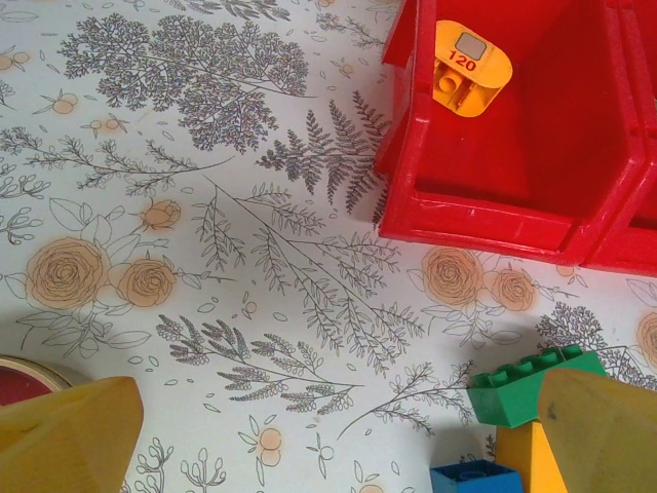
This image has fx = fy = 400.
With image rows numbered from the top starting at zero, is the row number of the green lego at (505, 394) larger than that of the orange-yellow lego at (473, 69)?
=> yes
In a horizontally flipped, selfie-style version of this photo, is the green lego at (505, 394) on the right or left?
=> left
